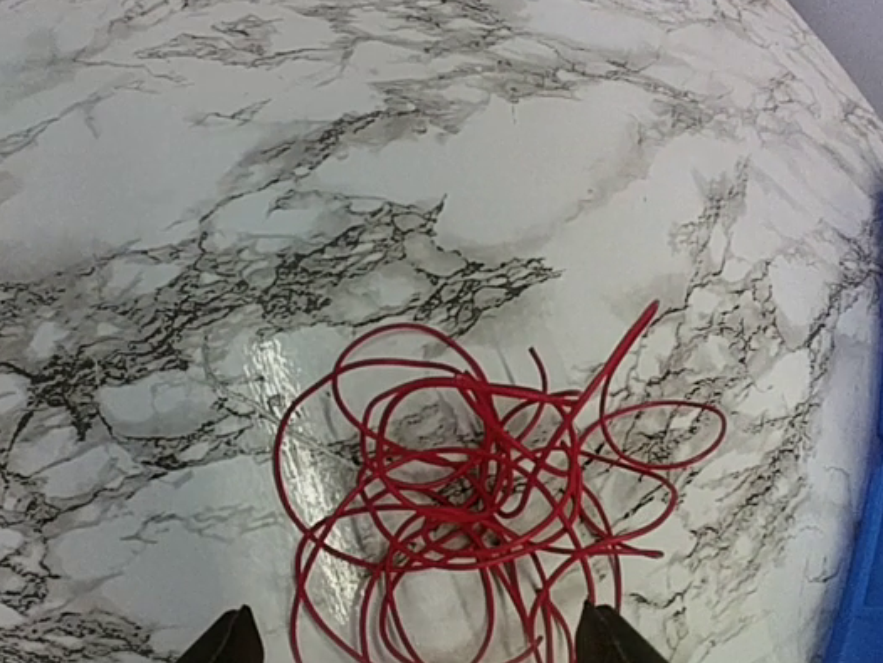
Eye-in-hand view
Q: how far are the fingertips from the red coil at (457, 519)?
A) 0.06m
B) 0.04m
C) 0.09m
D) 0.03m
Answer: C
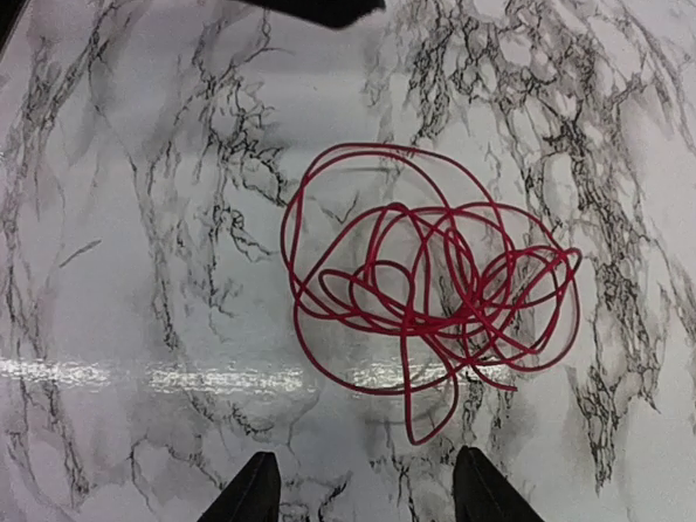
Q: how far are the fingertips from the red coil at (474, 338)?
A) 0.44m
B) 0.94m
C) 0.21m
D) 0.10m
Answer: D
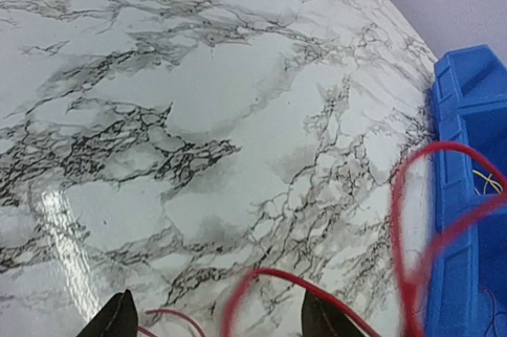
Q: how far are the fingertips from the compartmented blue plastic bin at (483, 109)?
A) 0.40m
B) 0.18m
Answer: A
